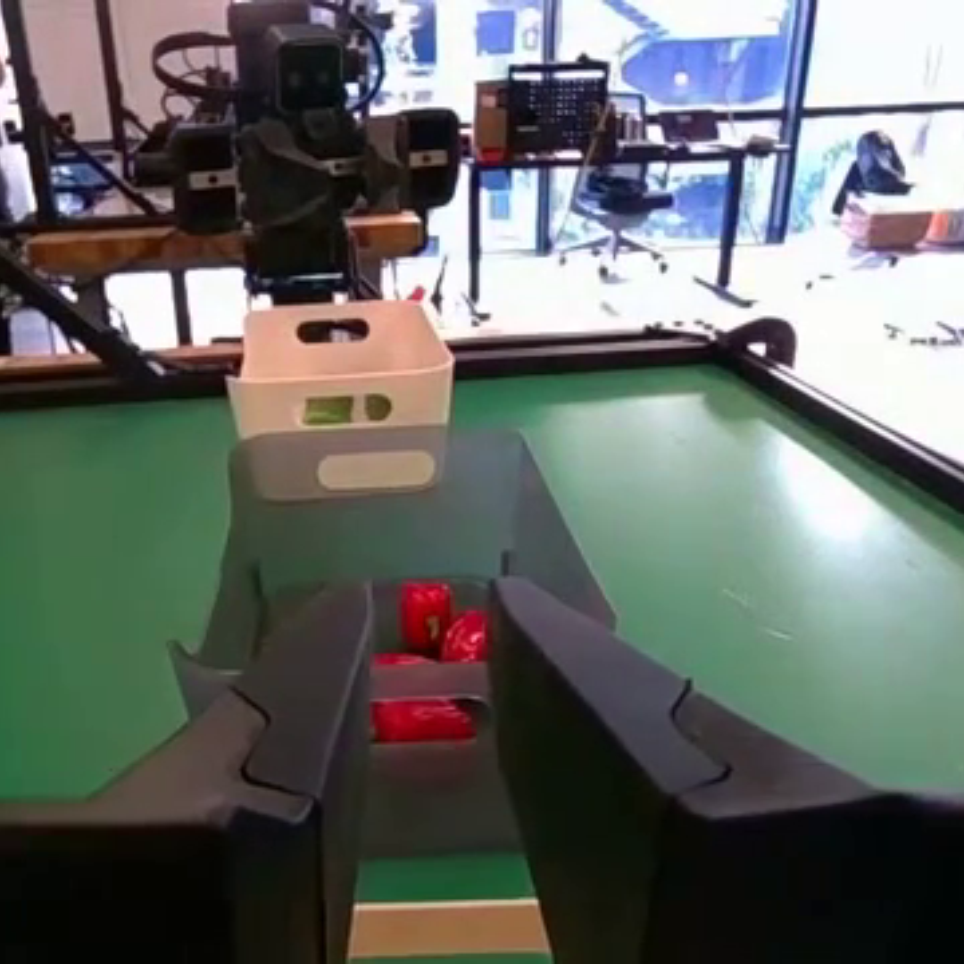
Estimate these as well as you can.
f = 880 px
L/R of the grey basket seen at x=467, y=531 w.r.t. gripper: Right
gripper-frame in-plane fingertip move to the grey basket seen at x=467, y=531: Right by 3.8 cm, then down by 12.2 cm
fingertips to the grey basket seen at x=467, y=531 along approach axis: 30.3 cm
